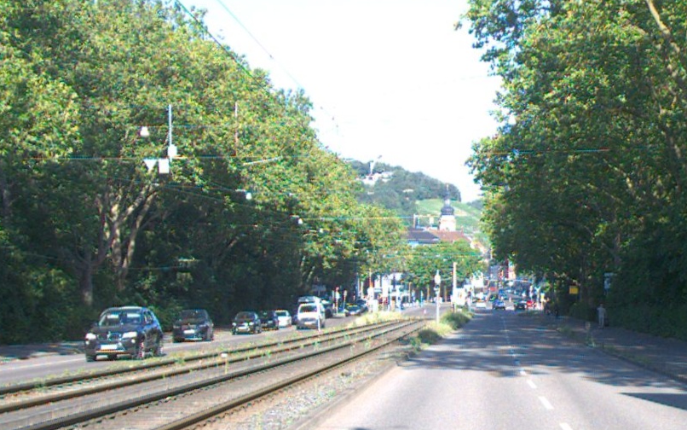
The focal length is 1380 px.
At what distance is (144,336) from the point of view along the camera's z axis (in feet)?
154

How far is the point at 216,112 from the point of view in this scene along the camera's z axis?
77714mm

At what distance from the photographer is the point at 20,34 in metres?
48.1

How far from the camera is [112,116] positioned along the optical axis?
7045 cm

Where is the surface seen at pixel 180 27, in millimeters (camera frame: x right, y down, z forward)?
(-9019, -9927, 79703)

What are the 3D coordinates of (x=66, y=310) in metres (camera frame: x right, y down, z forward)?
(-13.58, 4.53, 70.14)

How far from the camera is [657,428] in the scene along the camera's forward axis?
17.7 m

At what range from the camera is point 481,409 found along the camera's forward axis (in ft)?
67.8

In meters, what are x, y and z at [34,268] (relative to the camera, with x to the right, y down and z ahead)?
(-14.53, 2.49, 67.36)

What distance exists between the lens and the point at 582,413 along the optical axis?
19.9 meters

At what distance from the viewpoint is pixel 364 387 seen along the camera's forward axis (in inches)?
1013

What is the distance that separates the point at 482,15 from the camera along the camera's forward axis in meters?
36.9
